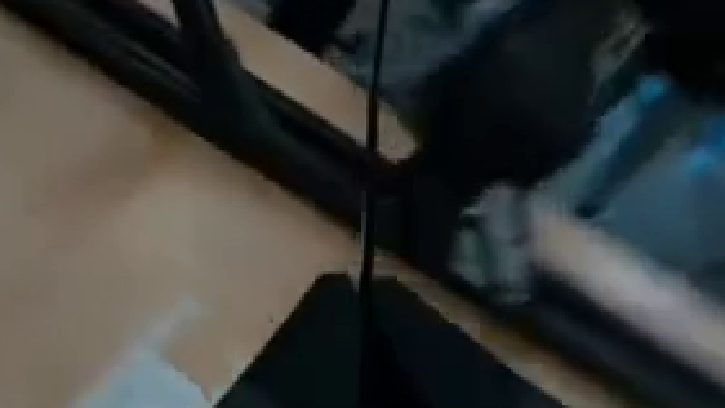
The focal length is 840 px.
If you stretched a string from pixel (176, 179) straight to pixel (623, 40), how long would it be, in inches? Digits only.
10.5
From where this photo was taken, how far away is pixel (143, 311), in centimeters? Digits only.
41.8
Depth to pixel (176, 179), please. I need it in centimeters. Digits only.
50.3
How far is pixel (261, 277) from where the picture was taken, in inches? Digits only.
18.8
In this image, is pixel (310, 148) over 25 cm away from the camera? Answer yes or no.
Yes.
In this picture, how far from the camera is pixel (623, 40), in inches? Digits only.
18.4
